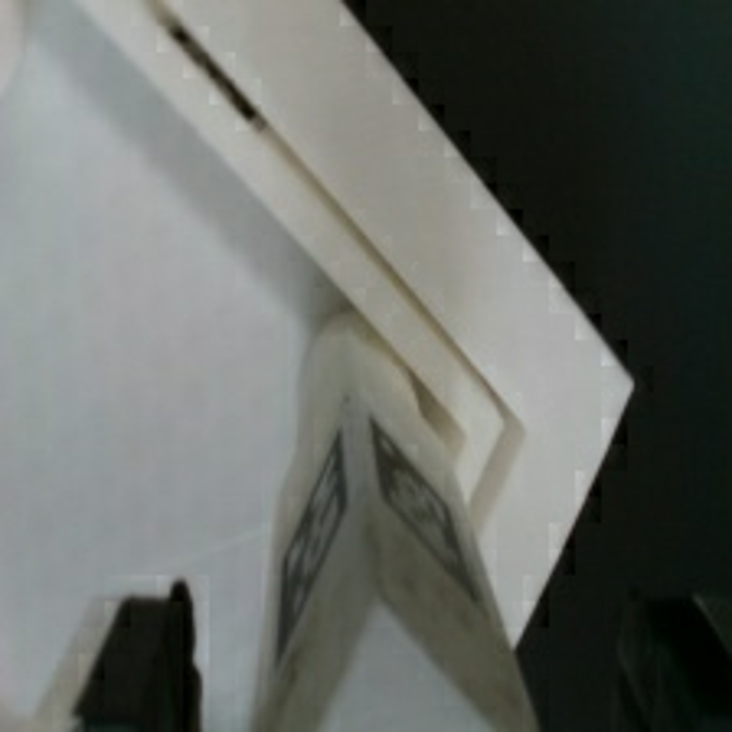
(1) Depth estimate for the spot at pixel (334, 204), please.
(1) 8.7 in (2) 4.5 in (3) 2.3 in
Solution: (2)
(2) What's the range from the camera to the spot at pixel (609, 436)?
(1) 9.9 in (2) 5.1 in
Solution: (2)
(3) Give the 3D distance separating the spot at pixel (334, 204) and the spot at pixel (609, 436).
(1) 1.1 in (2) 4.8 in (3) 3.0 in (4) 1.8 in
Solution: (3)
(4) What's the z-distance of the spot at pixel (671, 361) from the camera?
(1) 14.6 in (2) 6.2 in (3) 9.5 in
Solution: (2)
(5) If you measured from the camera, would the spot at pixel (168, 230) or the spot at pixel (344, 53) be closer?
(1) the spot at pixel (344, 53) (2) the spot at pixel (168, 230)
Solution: (1)
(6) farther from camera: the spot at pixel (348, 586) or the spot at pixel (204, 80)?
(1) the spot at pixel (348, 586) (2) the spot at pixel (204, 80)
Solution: (2)
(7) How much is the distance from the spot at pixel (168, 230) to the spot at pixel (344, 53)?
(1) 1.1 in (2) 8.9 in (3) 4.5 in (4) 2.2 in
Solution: (4)
